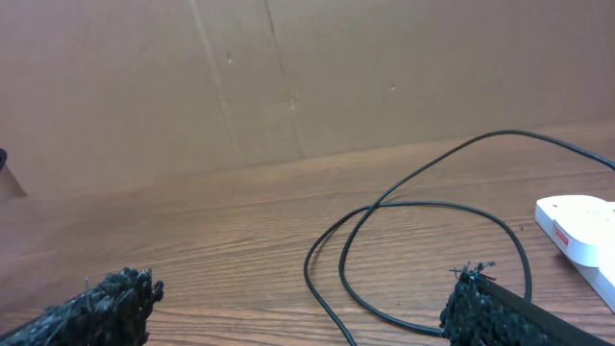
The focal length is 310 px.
Are my fingertips within 8.7in of the white adapter @ <575, 217>? Yes or no?

No

